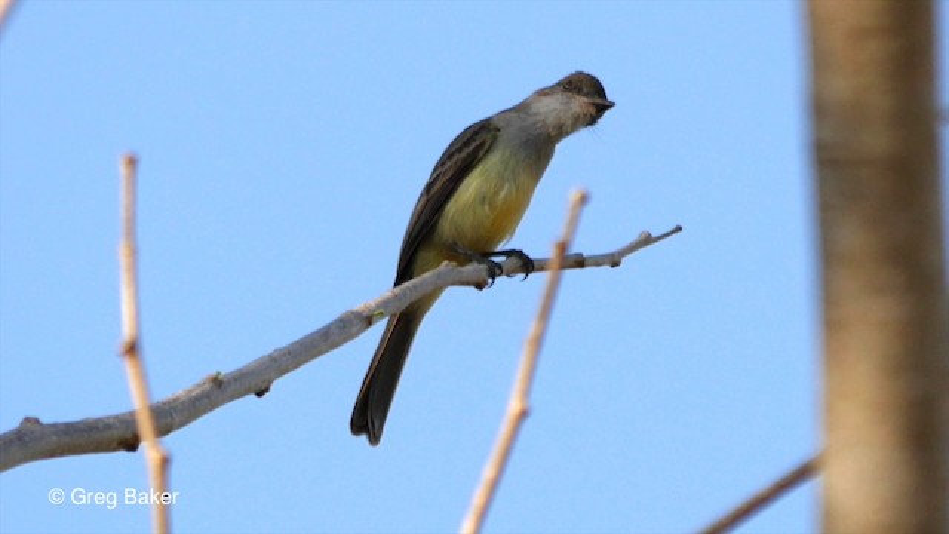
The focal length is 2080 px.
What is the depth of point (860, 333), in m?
0.35
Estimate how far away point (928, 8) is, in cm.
35.7
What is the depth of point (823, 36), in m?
0.36
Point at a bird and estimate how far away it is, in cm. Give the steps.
Location: (475, 214)
Endpoints: (350, 427), (576, 71)
Span in the image = √((576 − 350)² + (427 − 71)²) = 422 px
Physical span ≈ 17.0 cm
Depth = focal length × physical span ÷ span in the image = 2080 × 17.0 ÷ 422 = 83.8 cm
